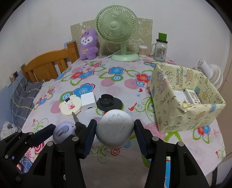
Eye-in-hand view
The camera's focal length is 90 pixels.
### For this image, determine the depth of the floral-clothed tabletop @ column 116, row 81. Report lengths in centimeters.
32.2

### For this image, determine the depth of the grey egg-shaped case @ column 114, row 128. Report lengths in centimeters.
10.1

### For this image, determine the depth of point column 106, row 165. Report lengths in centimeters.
13.3

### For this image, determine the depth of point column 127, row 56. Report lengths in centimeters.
46.8

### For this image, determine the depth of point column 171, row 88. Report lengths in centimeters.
12.9

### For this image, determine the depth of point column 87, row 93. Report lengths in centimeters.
24.5

